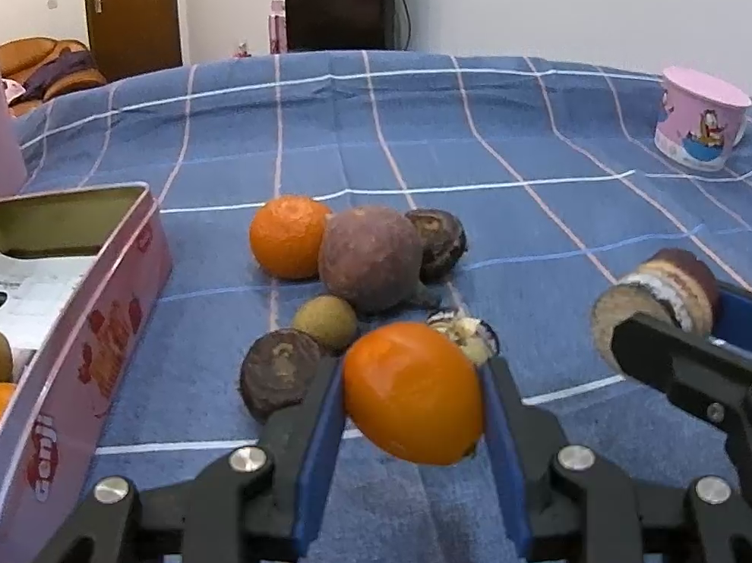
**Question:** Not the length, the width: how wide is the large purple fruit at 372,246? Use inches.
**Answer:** I'd put it at 1.7 in.

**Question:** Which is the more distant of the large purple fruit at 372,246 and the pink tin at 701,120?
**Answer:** The pink tin.

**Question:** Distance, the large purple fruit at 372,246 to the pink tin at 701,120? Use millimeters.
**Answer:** 373 mm

